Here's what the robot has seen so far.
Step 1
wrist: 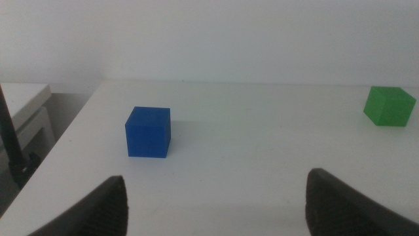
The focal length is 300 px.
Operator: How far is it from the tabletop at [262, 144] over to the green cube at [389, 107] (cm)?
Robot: I'd say 22.0 centimetres.
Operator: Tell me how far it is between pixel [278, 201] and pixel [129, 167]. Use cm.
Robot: I get 19.6 centimetres.
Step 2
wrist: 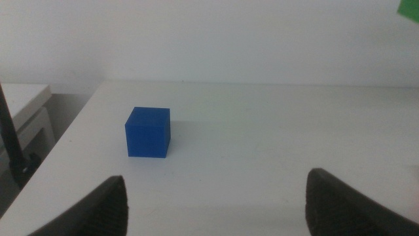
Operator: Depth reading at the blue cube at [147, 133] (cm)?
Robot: About 38.8 centimetres from the camera.
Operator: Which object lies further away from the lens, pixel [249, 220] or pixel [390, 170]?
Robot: The more distant is pixel [390, 170].
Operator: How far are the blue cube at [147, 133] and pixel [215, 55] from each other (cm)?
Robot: Close to 29.4 centimetres.
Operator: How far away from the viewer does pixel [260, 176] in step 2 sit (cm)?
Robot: Estimated at 38.6 centimetres.
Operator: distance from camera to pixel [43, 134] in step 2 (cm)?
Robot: That's 62.0 centimetres.
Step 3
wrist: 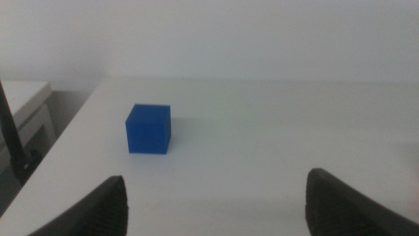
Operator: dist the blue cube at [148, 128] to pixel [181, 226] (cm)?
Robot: ~13.6 centimetres
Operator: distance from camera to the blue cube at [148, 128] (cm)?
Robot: The camera is 38.9 centimetres from the blue cube at [148, 128].
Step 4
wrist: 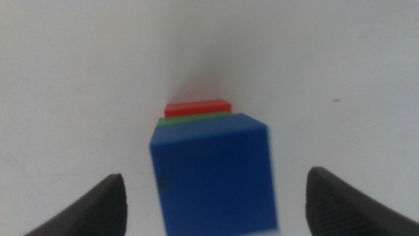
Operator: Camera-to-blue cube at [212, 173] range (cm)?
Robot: 16.2 centimetres.
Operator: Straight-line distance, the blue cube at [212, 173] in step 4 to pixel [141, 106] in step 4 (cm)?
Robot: 12.4 centimetres
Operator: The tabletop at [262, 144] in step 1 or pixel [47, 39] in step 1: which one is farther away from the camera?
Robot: Probably pixel [47, 39] in step 1.
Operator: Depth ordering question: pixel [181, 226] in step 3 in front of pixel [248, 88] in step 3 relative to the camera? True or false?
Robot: true
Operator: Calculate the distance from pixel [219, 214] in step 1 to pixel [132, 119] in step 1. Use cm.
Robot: About 16.7 centimetres, straight-line.
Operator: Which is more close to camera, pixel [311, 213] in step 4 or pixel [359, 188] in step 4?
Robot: That would be pixel [311, 213] in step 4.
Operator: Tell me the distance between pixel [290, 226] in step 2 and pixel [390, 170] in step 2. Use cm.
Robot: 18.1 centimetres or so.
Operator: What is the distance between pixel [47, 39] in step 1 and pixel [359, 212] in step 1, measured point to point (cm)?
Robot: approx 67.8 centimetres
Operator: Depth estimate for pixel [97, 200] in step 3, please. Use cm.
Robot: It's about 9.4 centimetres away.
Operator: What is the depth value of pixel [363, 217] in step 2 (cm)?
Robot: The camera is 7.9 centimetres from pixel [363, 217] in step 2.
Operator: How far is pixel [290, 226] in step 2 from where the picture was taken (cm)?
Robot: Roughly 31.5 centimetres.
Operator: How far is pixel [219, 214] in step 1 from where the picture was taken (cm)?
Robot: It's 32.8 centimetres away.
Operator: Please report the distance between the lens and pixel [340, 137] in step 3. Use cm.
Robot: 46.0 centimetres.
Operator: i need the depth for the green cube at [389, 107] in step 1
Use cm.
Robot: The camera is 48.0 centimetres from the green cube at [389, 107] in step 1.
